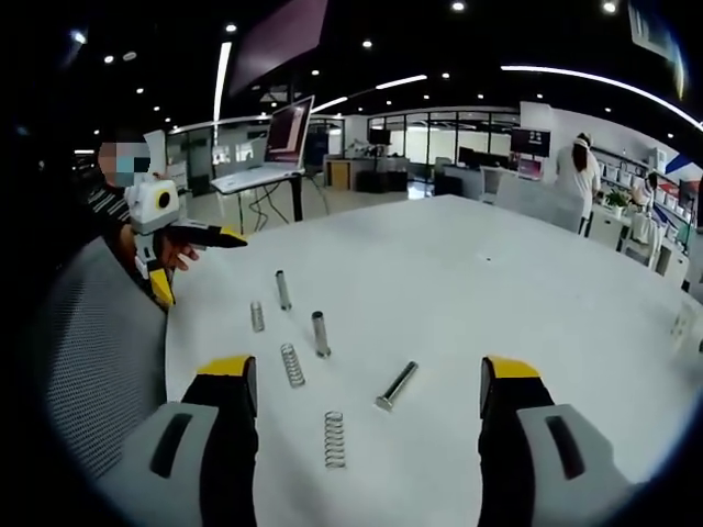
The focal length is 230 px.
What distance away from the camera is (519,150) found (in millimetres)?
2478

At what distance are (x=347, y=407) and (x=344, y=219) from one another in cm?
60.9

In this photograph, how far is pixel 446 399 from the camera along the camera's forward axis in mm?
185

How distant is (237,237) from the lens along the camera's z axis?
31.9cm

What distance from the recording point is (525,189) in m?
0.902

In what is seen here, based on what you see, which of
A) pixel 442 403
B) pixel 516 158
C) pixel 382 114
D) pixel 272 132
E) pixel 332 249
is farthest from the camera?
pixel 382 114

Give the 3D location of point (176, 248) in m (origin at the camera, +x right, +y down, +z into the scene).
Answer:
(-0.290, -0.016, 0.282)

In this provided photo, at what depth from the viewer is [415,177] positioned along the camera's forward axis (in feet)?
16.297

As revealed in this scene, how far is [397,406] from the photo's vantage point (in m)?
0.183

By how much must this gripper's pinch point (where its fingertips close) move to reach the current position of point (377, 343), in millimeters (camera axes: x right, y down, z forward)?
(16, 38, 137)

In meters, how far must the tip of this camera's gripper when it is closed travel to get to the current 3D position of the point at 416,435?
0.105

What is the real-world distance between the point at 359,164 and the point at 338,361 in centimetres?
484.3

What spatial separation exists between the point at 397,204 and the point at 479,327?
724 millimetres

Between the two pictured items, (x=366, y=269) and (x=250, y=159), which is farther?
(x=250, y=159)

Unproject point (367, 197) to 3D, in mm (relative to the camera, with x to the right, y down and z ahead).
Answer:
(133, -1147, 4223)

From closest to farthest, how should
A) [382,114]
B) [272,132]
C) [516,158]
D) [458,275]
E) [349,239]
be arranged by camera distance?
[458,275], [349,239], [272,132], [516,158], [382,114]

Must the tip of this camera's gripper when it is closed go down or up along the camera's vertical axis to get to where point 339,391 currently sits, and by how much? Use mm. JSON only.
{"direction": "down", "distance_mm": 68}

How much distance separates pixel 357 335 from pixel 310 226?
0.459m

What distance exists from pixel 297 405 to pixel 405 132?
5.664m

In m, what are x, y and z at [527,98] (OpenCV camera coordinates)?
(3.258, -3.124, 2.783)

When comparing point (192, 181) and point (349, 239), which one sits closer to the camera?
point (349, 239)

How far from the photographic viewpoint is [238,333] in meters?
0.266

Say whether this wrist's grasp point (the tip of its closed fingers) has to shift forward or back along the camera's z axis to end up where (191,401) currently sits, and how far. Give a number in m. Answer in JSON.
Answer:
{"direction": "back", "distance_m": 0.068}

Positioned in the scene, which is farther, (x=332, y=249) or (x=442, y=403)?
(x=332, y=249)

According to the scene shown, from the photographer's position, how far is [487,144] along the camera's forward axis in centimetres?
391.3

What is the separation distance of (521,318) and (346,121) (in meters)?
5.738

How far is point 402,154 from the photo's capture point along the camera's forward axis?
16.488ft
